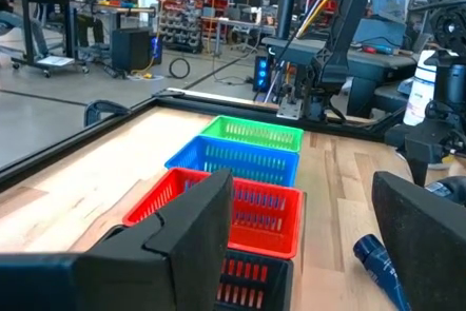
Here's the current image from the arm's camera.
If the photo were flipped vertically, which side would the dark blue tube at <371, 254> be on, left or right? right
With pixel columns counted from the left edge, is the centre column minus the dark blue tube at <371, 254>'s column negative or positive? negative
